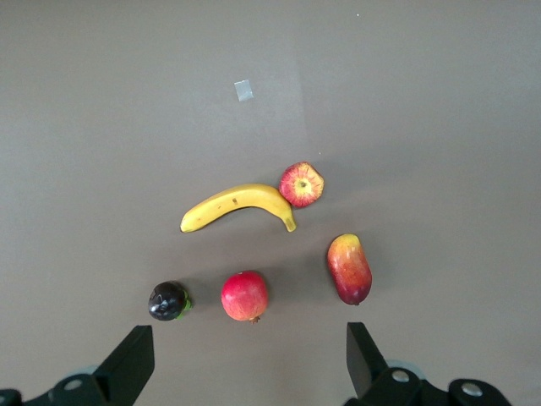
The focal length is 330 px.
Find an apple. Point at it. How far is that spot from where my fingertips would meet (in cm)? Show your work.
Where the fingertips would meet: at (252, 330), depth ≈ 16.4 cm
Apple: at (301, 183), depth ≈ 49.5 cm
Forward = object depth - fingertip depth = 49.5 - 16.4 = 33.1 cm
Right of the fingertips ≈ 5.3 cm
Down from the fingertips ≈ -9.6 cm
Total distance = sqrt(forward^2 + right^2 + down^2) = sqrt(33.1^2 + 5.3^2 + (-9.6)^2) = 34.9 cm
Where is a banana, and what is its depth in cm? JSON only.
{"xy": [250, 194], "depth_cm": 51.9}
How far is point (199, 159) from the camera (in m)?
0.545
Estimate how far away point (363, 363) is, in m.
0.124
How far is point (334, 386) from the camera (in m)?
0.624
